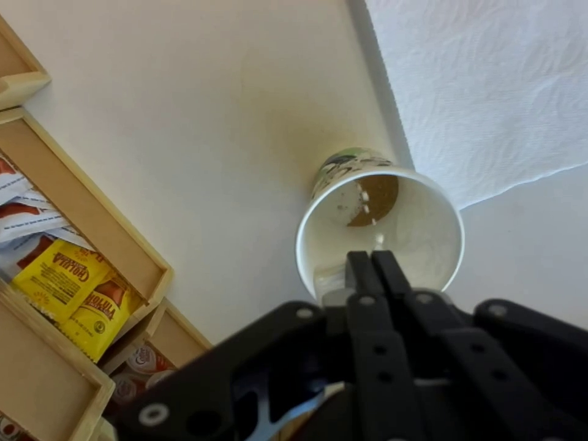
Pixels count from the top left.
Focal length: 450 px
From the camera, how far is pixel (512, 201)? 0.351 meters
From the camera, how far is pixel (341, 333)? 0.121 meters
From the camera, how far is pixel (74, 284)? 0.309 meters
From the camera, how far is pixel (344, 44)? 0.306 meters
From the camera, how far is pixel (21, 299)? 0.235 meters
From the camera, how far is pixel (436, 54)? 0.301 meters
